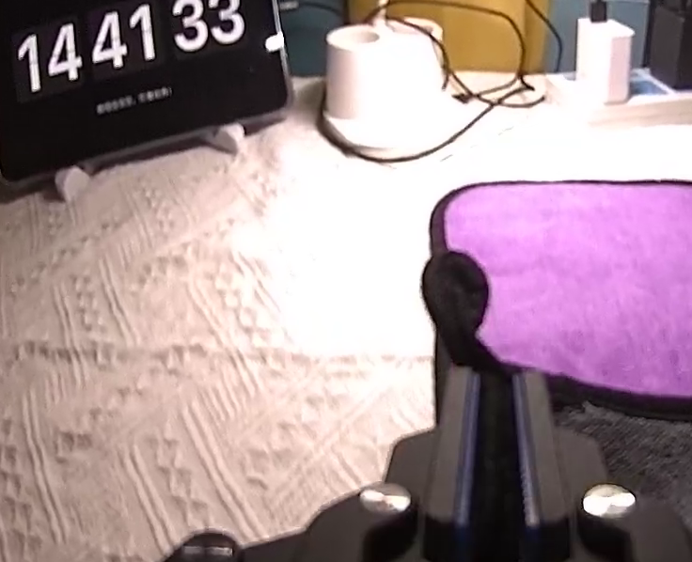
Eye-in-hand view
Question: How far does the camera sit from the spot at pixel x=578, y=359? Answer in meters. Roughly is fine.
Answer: approximately 0.23 meters

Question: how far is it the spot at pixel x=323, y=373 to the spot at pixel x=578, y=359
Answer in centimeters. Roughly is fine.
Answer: approximately 11 centimeters

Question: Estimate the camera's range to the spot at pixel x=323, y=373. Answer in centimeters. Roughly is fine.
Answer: approximately 25 centimeters

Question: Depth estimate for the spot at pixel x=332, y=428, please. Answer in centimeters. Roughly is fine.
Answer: approximately 23 centimeters

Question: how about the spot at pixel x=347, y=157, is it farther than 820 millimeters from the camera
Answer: no

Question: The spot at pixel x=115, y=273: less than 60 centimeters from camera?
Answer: yes

